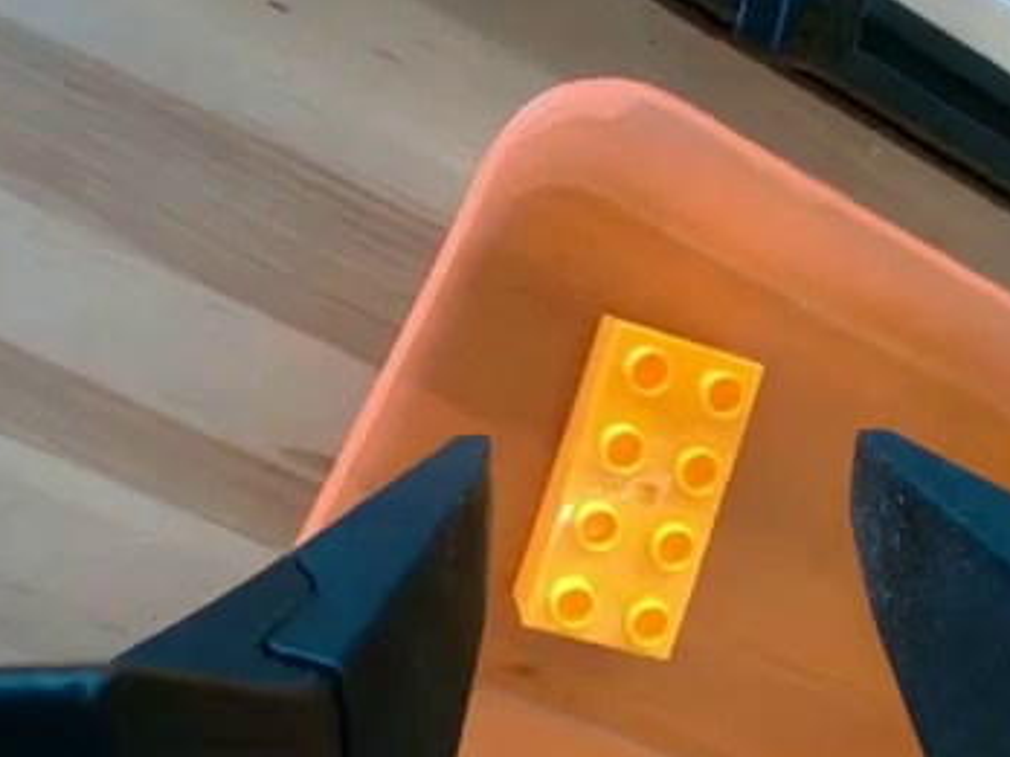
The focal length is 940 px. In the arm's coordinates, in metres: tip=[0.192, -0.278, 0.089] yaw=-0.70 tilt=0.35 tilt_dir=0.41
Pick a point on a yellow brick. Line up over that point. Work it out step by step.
Yellow brick: at (668, 393)
Spot straight below the gripper: (574, 378)
Error right in the picture ≈ 0.018 m
Error up in the picture ≈ -0.002 m
Picture right, in the arm's axes = (cos(yaw), sin(yaw)) = (cos(-0.70), sin(-0.70)) = (0.765, -0.644)
Picture up, in the arm's axes = (-sin(yaw), cos(yaw)) = (0.644, 0.765)
Move = error right · picture right + error up · picture up = 0.018 · (0.765, -0.644) + (-0.002) · (0.644, 0.765) = (0.012, -0.013) m
New position = tip + move = (0.192, -0.278) + (0.012, -0.013) = (0.204, -0.291) m
Length of the move = √(0.012² + (-0.013)²) = 0.018 m
Lined up before the move (within 0.02 m)? 0.018 < 0.02, so yes
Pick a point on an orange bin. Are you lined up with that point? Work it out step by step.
Orange bin: at (637, 218)
Spot straight below the gripper: (574, 378)
Error right in the picture ≈ 0.015 m
Error up in the picture ≈ 0.033 m
Picture right, in the arm's axes = (cos(yaw), sin(yaw)) = (cos(-0.70), sin(-0.70)) = (0.765, -0.644)
Picture up, in the arm's axes = (-sin(yaw), cos(yaw)) = (0.644, 0.765)
Move = error right · picture right + error up · picture up = 0.015 · (0.765, -0.644) + 0.033 · (0.644, 0.765) = (0.033, 0.016) m
New position = tip + move = (0.192, -0.278) + (0.033, 0.016) = (0.225, -0.262) m
Length of the move = √(0.033² + 0.016²) = 0.037 m
Lined up (within 0.02 m)? 0.037 ≥ 0.02, so no
